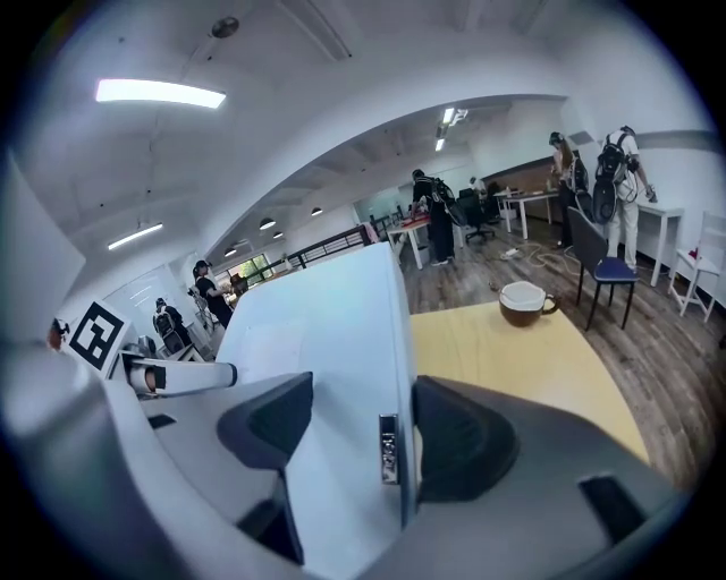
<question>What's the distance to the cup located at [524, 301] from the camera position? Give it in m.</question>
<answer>Roughly 0.28 m.</answer>
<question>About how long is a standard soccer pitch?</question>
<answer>A standard soccer pitch is about 105 metres long.</answer>
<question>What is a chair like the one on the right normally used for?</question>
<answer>It is normally used for sitting on.</answer>
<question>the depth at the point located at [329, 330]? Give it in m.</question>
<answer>Approximately 0.13 m.</answer>
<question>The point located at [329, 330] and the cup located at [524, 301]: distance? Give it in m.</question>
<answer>Around 0.40 m, point to point.</answer>
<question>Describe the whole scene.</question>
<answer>A gripper with dark fingertips is around the edge of a pale blue panel with a metal fitting, beside a light wooden tabletop holding a brown and white cup. Behind it is a large white room with a wood-look floor, tables and chairs. Several people wearing backpacks are standing around the room.</answer>
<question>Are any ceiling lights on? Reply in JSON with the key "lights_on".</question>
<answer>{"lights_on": true}</answer>
